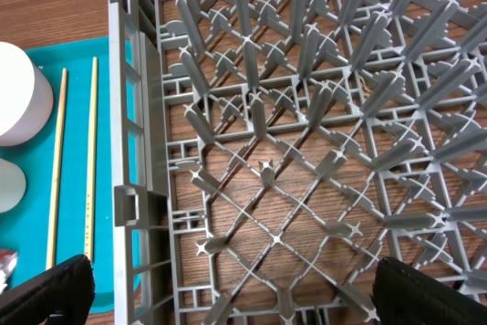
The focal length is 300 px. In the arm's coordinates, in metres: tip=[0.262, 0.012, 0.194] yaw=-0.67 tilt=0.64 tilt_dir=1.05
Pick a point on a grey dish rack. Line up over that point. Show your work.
Grey dish rack: pixel (406, 62)
Where the gripper would land: (256, 240)
Offset right in the picture ≈ 0.153 m
Offset up in the picture ≈ 0.175 m
Picture right, in the arm's axes = (cos(yaw), sin(yaw)) = (cos(-0.67), sin(-0.67)) = (0.784, -0.621)
Picture up, in the arm's axes = (-sin(yaw), cos(yaw)) = (0.621, 0.784)
Move = offset right × picture right + offset up × picture up = 0.153 × (0.784, -0.621) + 0.175 × (0.621, 0.784) = (0.229, 0.042) m
Target = tip + move = (0.262, 0.012) + (0.229, 0.042) = (0.491, 0.054) m
Length of the move = √(0.229² + 0.042²) = 0.233 m
Lined up before the move (within 0.02 m)? 0.233 ≥ 0.02, so no
